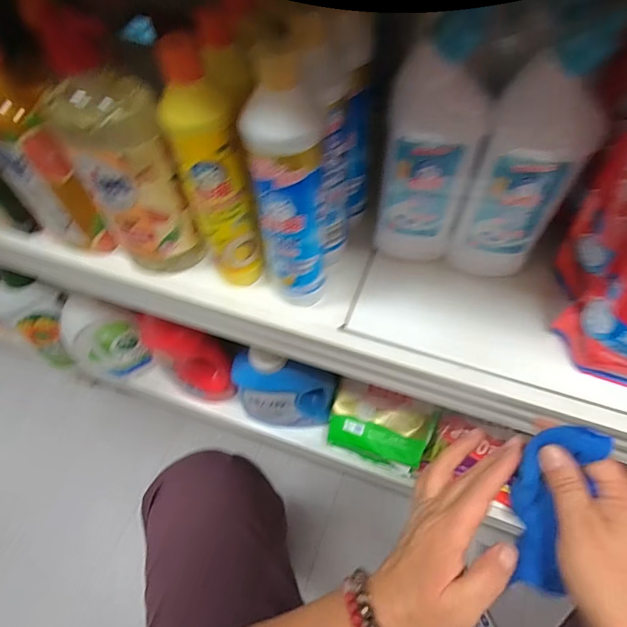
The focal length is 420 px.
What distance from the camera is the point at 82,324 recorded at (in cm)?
72.8

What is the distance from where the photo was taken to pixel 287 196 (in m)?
0.32

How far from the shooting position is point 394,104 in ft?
1.12

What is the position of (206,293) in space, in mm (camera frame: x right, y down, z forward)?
(-122, -23, 480)

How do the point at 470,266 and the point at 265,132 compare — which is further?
the point at 470,266

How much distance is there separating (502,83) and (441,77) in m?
0.04

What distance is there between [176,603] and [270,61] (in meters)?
0.47

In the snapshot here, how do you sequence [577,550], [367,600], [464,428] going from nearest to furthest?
[577,550] < [367,600] < [464,428]

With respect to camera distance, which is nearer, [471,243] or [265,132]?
[265,132]

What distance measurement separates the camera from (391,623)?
0.28 meters

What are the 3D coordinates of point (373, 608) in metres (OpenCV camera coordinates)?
(0.042, 0.206, 0.294)

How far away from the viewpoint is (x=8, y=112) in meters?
0.37

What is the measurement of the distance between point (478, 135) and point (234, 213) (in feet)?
0.71

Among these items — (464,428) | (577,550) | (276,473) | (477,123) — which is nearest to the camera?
(577,550)

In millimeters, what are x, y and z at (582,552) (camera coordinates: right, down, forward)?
(170, 150, 265)

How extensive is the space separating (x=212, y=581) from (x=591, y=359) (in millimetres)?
421

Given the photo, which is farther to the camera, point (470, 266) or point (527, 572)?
point (470, 266)

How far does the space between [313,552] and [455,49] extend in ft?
2.87

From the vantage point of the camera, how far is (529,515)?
0.988ft

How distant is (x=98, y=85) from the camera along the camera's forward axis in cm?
34.0

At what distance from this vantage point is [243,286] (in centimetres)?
45.8

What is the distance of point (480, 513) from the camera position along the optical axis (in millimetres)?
298

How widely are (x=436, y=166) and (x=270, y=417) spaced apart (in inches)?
21.66
